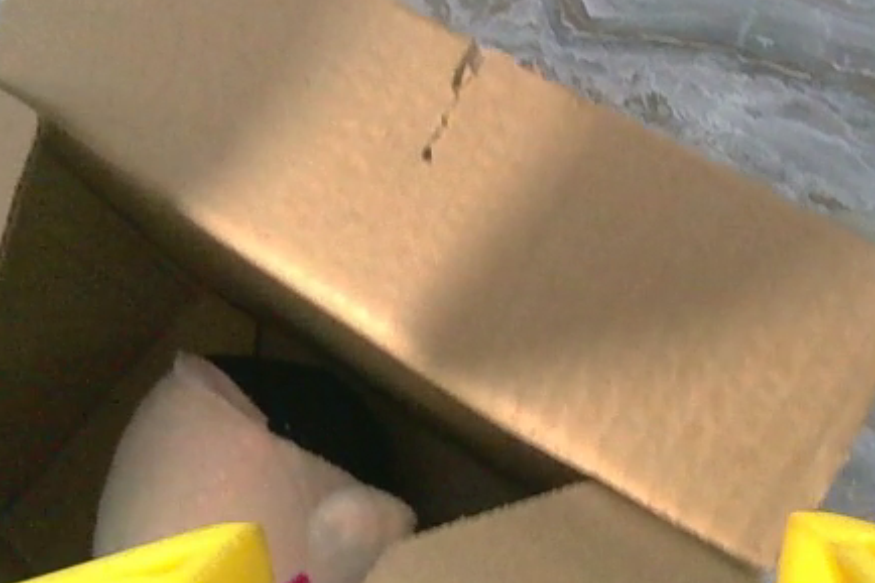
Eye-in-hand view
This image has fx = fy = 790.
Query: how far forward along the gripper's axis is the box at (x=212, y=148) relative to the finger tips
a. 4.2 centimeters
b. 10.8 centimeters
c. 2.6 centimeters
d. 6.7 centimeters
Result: b
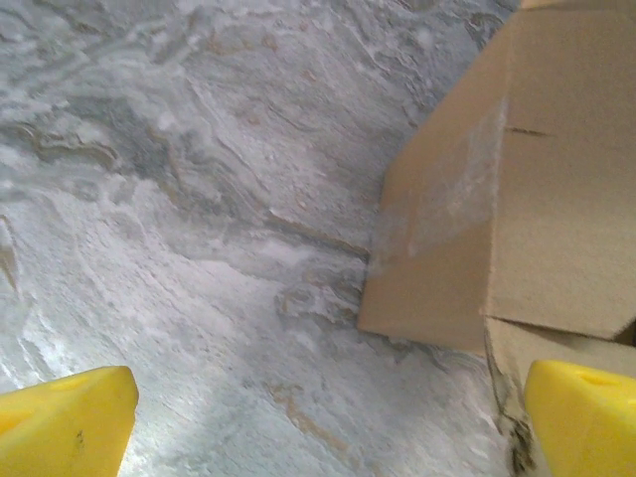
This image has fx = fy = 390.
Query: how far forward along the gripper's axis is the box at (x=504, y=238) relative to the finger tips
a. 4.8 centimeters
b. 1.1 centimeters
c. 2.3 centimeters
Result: a
